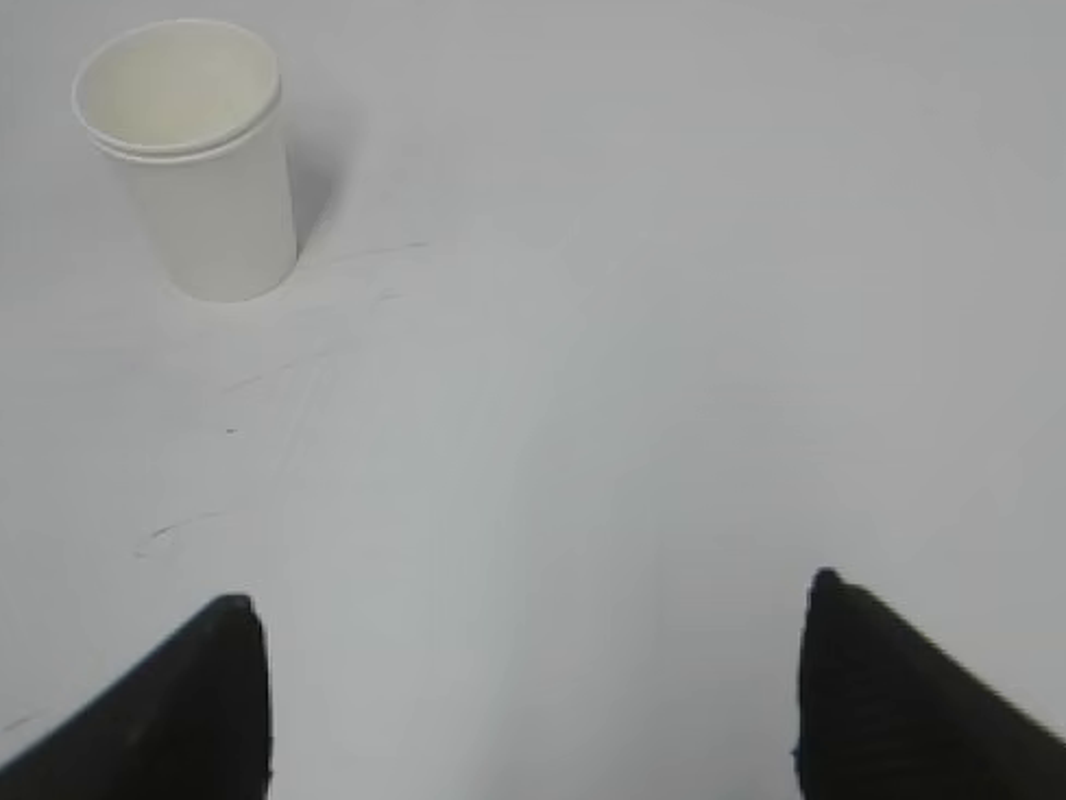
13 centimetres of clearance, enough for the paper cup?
Yes.
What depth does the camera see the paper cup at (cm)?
41.6 centimetres.
